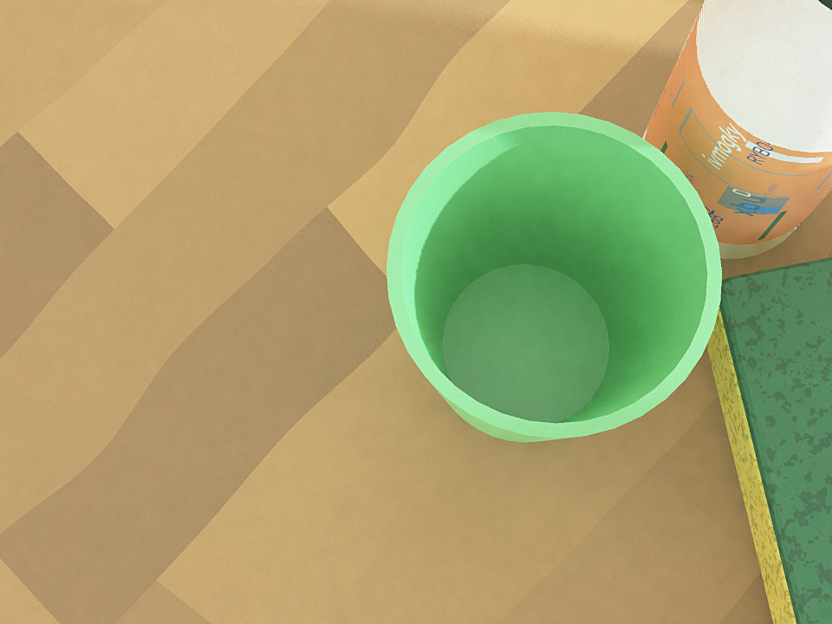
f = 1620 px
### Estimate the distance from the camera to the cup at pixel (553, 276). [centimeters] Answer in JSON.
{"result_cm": 41.3}

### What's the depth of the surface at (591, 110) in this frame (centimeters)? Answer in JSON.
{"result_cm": 42.7}

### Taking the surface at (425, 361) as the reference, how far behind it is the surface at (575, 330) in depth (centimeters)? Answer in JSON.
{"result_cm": 8.2}

